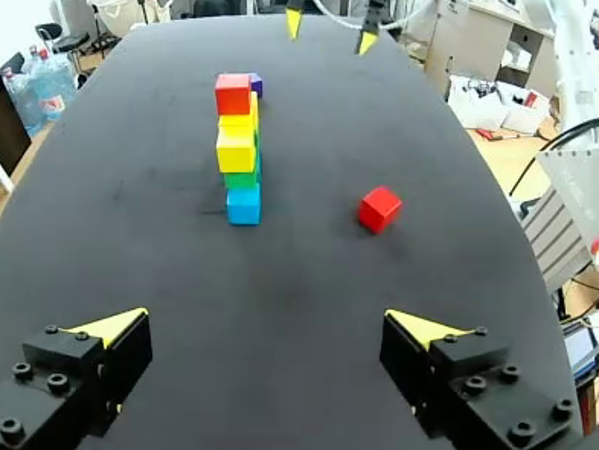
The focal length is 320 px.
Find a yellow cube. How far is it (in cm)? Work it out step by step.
Pixel: (235, 141)
Edge pixels: (236, 127), (236, 171)
Span in the image = 171 - 127 = 44 px
Physical span ≈ 4.0 cm
Depth = focal length × physical span / span in the image = 320 × 4.0 / 44 = 29.1 cm
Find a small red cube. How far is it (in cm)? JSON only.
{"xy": [380, 206], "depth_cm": 30.7}
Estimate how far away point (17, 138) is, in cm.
153.3
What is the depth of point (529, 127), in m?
1.712
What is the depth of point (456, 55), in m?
1.648
